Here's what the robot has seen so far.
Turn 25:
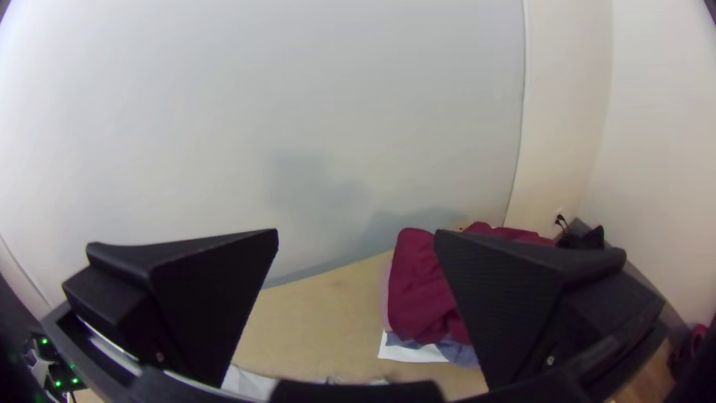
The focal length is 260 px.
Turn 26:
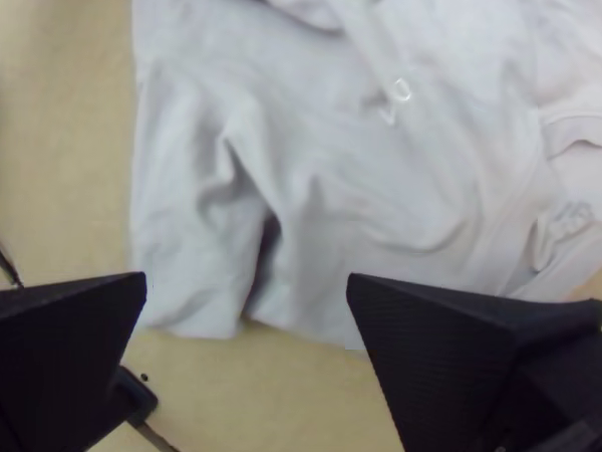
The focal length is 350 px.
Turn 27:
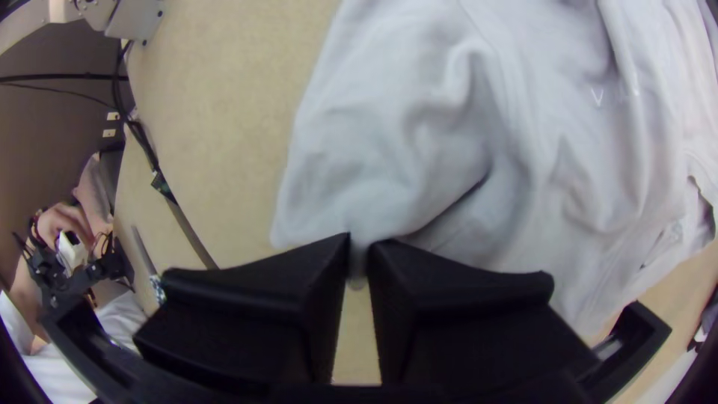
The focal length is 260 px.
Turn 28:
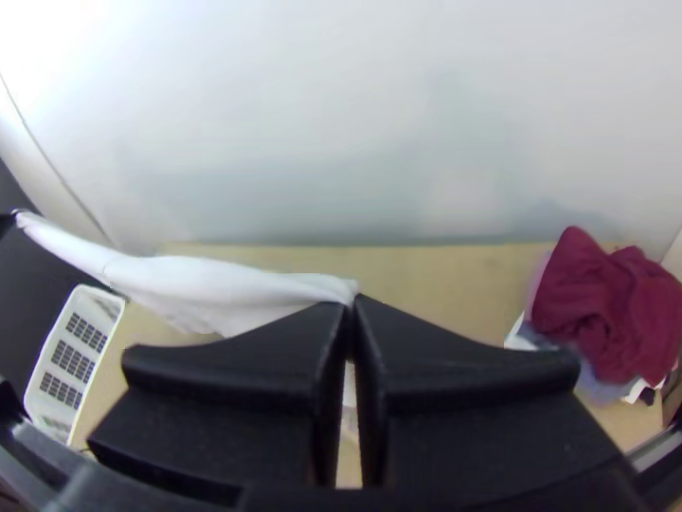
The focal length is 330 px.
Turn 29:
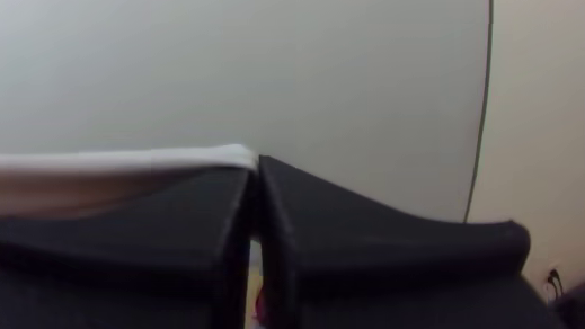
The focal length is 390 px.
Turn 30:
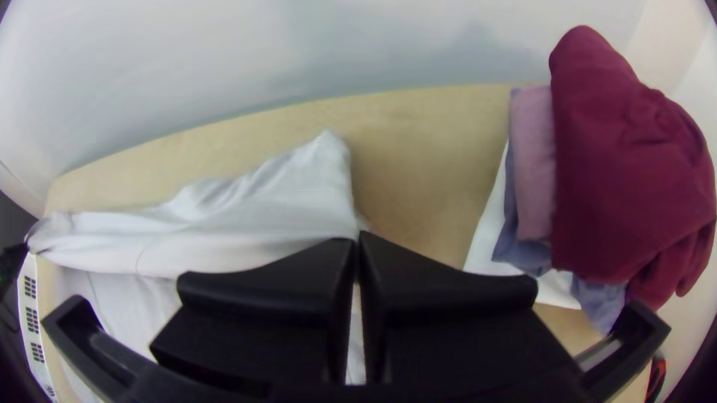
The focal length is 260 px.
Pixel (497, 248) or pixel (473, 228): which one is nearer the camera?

pixel (497, 248)

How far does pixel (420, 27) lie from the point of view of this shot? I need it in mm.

281 millimetres

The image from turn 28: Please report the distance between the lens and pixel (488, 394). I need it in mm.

39 millimetres

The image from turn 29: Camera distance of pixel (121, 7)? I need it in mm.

575 millimetres

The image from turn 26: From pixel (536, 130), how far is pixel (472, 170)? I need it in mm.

47 millimetres

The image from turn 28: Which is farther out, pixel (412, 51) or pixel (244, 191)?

pixel (244, 191)

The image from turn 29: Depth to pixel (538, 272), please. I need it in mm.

1311 millimetres

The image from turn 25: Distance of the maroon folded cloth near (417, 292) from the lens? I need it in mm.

276 millimetres

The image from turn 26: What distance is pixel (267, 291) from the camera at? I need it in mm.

176 millimetres

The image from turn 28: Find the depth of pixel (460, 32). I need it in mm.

350 millimetres

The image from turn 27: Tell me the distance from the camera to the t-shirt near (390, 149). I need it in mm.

110 millimetres

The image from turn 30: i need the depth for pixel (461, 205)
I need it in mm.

220 millimetres

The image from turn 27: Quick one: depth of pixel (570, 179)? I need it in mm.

98 millimetres

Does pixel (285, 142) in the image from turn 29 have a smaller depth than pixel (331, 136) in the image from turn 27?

no

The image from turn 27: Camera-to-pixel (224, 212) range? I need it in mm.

175 millimetres

